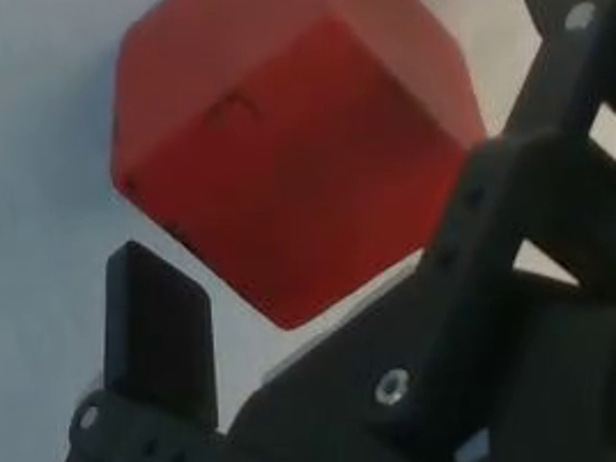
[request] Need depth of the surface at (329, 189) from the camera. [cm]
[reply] It's about 23.3 cm away.
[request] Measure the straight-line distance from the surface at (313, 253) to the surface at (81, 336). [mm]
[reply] Around 98 mm.
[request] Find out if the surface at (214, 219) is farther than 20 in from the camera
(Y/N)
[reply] N
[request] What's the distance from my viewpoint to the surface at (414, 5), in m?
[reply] I'd say 0.264 m.
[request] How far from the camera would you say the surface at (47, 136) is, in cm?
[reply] Depth: 28.5 cm.
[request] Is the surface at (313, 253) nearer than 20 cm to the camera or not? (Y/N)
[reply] N
